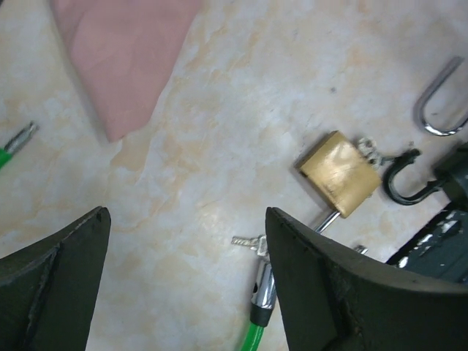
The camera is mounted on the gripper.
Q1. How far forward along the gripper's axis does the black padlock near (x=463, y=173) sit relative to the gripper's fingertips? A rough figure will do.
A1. 11 centimetres

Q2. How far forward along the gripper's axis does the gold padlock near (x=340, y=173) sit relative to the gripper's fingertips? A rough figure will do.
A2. 10 centimetres

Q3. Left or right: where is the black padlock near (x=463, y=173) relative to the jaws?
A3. right

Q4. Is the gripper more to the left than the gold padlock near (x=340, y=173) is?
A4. yes

